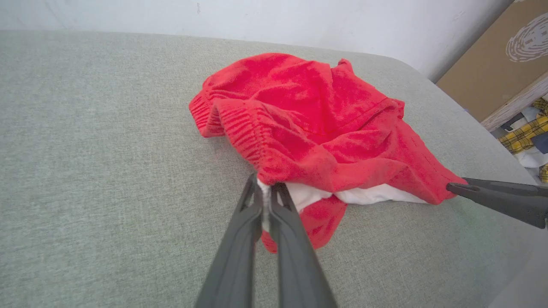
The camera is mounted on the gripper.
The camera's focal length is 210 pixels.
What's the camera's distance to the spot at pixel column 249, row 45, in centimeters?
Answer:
approximately 36.7cm
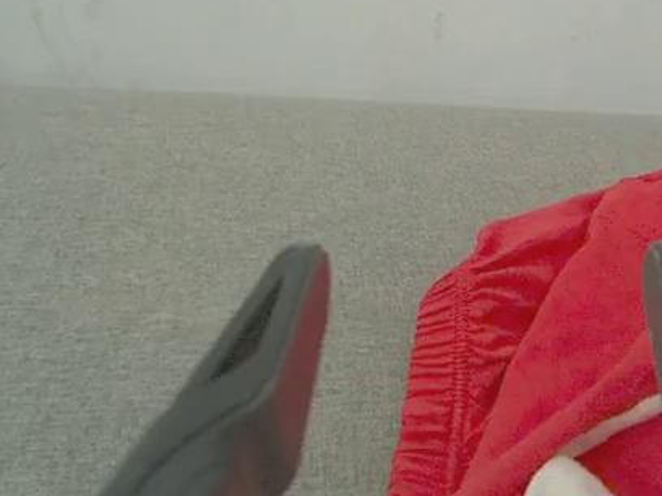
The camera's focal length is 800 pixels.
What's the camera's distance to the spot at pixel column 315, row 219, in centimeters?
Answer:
approximately 32.5cm
